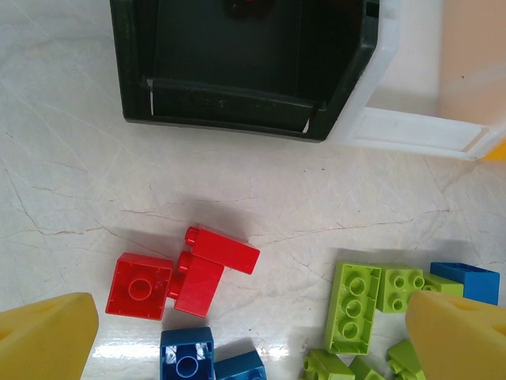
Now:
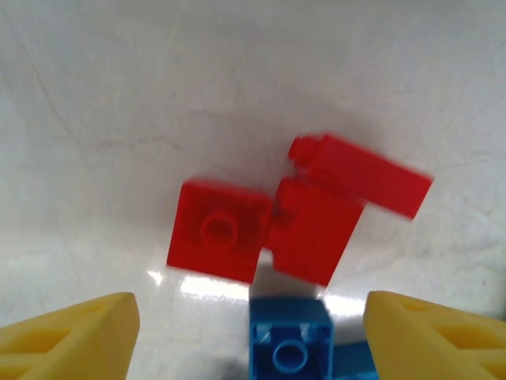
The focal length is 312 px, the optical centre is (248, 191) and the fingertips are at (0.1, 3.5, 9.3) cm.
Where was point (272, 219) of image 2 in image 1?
[173, 278]
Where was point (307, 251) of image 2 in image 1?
[193, 296]
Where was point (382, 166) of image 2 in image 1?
[231, 244]
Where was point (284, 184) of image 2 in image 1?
[181, 256]
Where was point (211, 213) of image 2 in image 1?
[135, 277]
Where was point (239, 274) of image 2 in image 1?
[153, 314]
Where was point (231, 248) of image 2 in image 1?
[147, 298]
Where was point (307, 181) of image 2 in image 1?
[192, 254]
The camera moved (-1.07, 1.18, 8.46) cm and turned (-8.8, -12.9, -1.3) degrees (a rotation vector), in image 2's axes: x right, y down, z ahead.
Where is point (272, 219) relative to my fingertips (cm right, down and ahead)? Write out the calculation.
Match in image 1: (173, 278)
Lens distortion: small
Corrected for the turn = (173, 278) rotated by (8.8, 12.9, 1.3) degrees = (245, 225)
Disparity in x = 245 - 272 = -27 px
Pixels from centre = 245 - 248 = -3 px
Depth = (focal length * move right - pixels from centre * move ahead) / disparity = (312 * (-1.07) - (-3) * 8.46) / (-27) = (-333.84 - (-25.38)) / (-27) = -308.46 / (-27) = 11.4 cm
Right of the camera = (x - centre x) * depth / focal length = (272 - 248) * 11.4 / 312 = 0.9 cm
Down from the camera = (y - centre y) * depth / focal length = (219 - 191) * 11.4 / 312 = 1.0 cm
Offset = (right, down, depth) - fingertips = (0.9, 1.0, 11.4) - (0.1, 3.5, 9.3) = (0.8, -2.5, 2.1) cm
Would the fingertips close on that exact spot? no
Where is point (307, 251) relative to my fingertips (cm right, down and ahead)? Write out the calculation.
Match in image 1: (193, 296)
Lens distortion: small
Corrected for the turn = (193, 296) rotated by (8.8, 12.9, 1.3) degrees = (263, 243)
Disparity in x = 263 - 307 = -44 px
Pixels from centre = 263 - 248 = 15 px
Depth = (focal length * move right - pixels from centre * move ahead) / disparity = (312 * (-1.07) - 15 * 8.46) / (-44) = (-333.84 - 126.9) / (-44) = -460.74 / (-44) = 10.5 cm
Right of the camera = (x - centre x) * depth / focal length = (307 - 248) * 10.5 / 312 = 2.0 cm
Down from the camera = (y - centre y) * depth / focal length = (251 - 191) * 10.5 / 312 = 2.0 cm
Offset = (right, down, depth) - fingertips = (2.0, 2.0, 10.5) - (0.1, 3.5, 9.3) = (1.9, -1.5, 1.2) cm
Would the fingertips close on that exact spot? no
